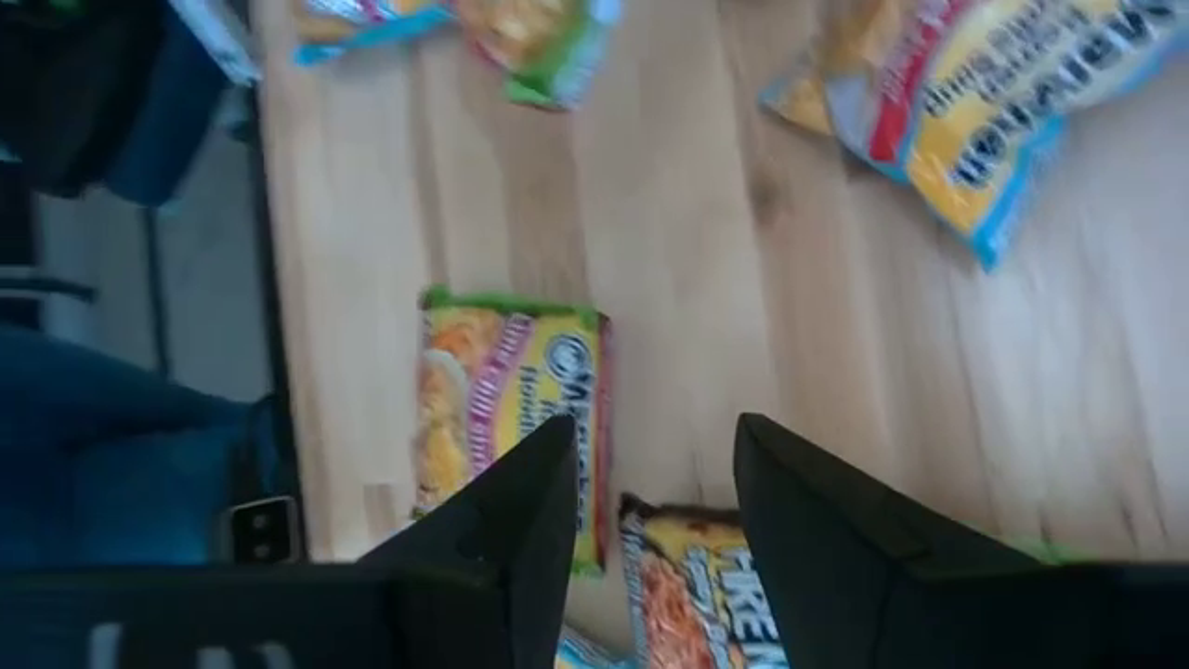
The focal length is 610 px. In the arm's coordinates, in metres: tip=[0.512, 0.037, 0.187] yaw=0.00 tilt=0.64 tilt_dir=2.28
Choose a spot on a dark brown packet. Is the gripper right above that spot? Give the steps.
Dark brown packet: pixel (692, 586)
Going straight down, the gripper lands at: (804, 420)
Gap right in the image ≈ -0.040 m
Gap up in the image ≈ -0.067 m
Image right, in the arm's axes = (cos(yaw), sin(yaw)) = (cos(0.00), sin(0.00)) = (1.000, 0.000)
Image up, in the arm's axes = (-sin(yaw), cos(yaw)) = (0.000, 1.000)
Move = gap right · image right + gap up · image up = -0.040 · (1.000, 0.000) + (-0.067) · (0.000, 1.000) = (-0.040, -0.067) m
New position = tip + move = (0.512, 0.037) + (-0.040, -0.067) = (0.472, -0.030) m
Distance to move = √((-0.040)² + (-0.067)²) = 0.078 m
Lined up (within 0.02 m)? 0.078 ≥ 0.02, so no
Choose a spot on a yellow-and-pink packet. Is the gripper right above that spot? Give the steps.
Yellow-and-pink packet: pixel (502, 419)
Going straight down, the gripper lands at: (804, 420)
Gap right in the image ≈ -0.136 m
Gap up in the image ≈ -0.001 m
Image right, in the arm's axes = (cos(yaw), sin(yaw)) = (cos(0.00), sin(0.00)) = (1.000, 0.000)
Image up, in the arm's axes = (-sin(yaw), cos(yaw)) = (0.000, 1.000)
Move = gap right · image right + gap up · image up = -0.136 · (1.000, 0.000) + (-0.001) · (0.000, 1.000) = (-0.136, -0.001) m
New position = tip + move = (0.512, 0.037) + (-0.136, -0.001) = (0.376, 0.036) m
Distance to move = √((-0.136)² + (-0.001)²) = 0.136 m
Lined up (within 0.02 m)? 0.136 ≥ 0.02, so no
